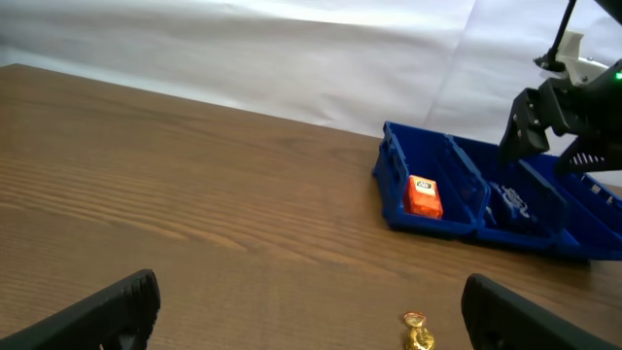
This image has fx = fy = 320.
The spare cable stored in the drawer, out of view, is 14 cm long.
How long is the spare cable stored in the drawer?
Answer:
The spare cable is 14 cm long.
What's the distance between the gripper's fingertips and the gold candy at (419, 332) in centimeters?
Answer:
22.0 cm
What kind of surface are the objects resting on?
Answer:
A brown wood-grain tabletop
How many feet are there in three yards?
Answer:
Nine feet
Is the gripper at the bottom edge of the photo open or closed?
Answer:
The gripper is open, with its two fingers spread well apart.
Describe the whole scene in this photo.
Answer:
A brown wood-grain table holds a row of blue open bins, with an orange-red packet in one and a dark blue packet with white markings in another. A shiny gold wrapped item lies on the table near the camera, between two dark gripper fingers. Black robotic equipment reaches in from the upper right, and a white sheet hangs behind the table.
